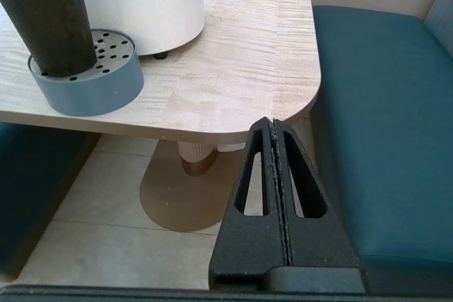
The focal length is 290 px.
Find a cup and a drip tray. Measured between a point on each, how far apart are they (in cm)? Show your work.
Cup: at (45, 23), depth ≈ 27.1 cm
Drip tray: at (90, 86), depth ≈ 31.3 cm
Offset across the image ≈ 5.7 cm
Depth offset = 31.3 - 27.1 = 4.2 cm
Straight-line distance = √(offset across the image² + depth offset²) = √(5.7² + 4.2²) = 7.1 cm
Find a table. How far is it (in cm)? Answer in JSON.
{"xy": [233, 77], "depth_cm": 39.8}
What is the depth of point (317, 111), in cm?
97.1
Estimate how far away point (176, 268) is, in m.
0.891
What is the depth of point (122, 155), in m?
1.187
